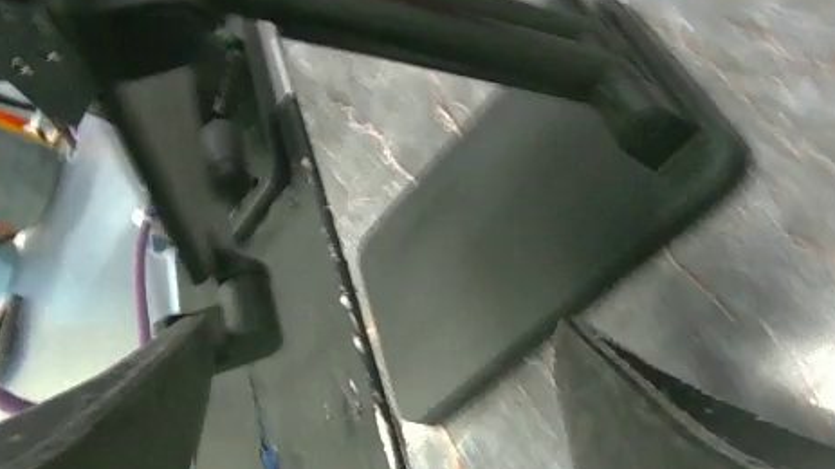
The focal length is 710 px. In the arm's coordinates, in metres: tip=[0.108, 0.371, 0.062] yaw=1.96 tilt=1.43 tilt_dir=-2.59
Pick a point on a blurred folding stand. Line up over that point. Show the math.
Blurred folding stand: pixel (525, 226)
Where the gripper would land: (535, 377)
Error right in the picture ≈ 0.008 m
Error up in the picture ≈ 0.037 m
Picture right, in the arm's axes = (cos(yaw), sin(yaw)) = (cos(1.96), sin(1.96)) = (-0.379, 0.925)
Picture up, in the arm's axes = (-sin(yaw), cos(yaw)) = (-0.925, -0.379)
Move = error right × picture right + error up × picture up = 0.008 × (-0.379, 0.925) + 0.037 × (-0.925, -0.379) = (-0.037, -0.007) m
Target = tip + move = (0.108, 0.371) + (-0.037, -0.007) = (0.071, 0.364) m
Length of the move = √((-0.037)² + (-0.007)²) = 0.038 m
Lined up before the move (within 0.02 m)? 0.038 ≥ 0.02, so no
